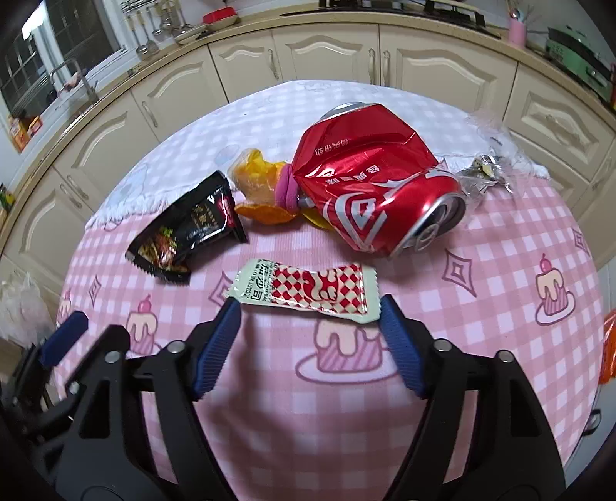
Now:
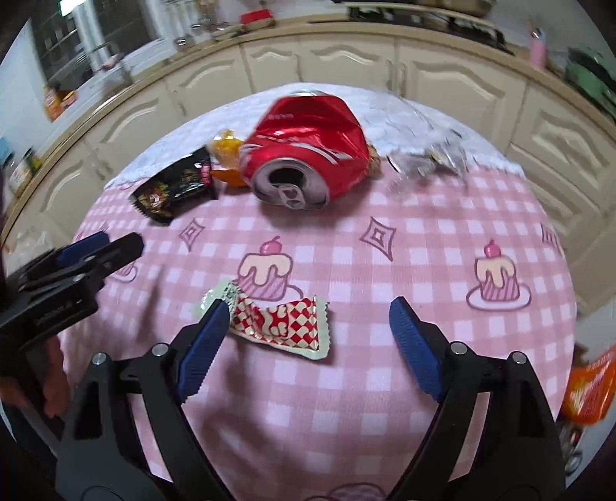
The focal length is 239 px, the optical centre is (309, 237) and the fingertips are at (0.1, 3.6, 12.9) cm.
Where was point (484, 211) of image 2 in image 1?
[531, 224]
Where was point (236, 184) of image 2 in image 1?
[272, 221]
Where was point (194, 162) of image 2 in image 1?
[206, 194]
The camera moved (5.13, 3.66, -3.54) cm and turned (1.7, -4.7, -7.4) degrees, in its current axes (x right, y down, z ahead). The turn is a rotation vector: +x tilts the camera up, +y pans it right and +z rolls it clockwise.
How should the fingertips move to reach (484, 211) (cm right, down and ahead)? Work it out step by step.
Match in image 1: (531, 224)
Lens distortion: too large to triangulate
Estimated depth ≈ 14.7 cm
Right of the camera ≈ 13.4 cm
Down from the camera ≈ -2.0 cm
Offset = (right, down, depth) − fingertips = (13.4, -2.0, 14.7) − (0.1, 3.6, 12.9) = (13.3, -5.6, 1.8) cm
Between the fingers? no
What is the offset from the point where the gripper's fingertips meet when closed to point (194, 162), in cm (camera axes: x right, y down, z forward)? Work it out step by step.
Match in image 1: (206, 194)
Lens distortion: too large to triangulate
Estimated depth ≈ 19.5 cm
Right of the camera ≈ -10.7 cm
Down from the camera ≈ -7.0 cm
Offset = (right, down, depth) − fingertips = (-10.7, -7.0, 19.5) − (0.1, 3.6, 12.9) = (-10.8, -10.6, 6.6) cm
Between the fingers? no
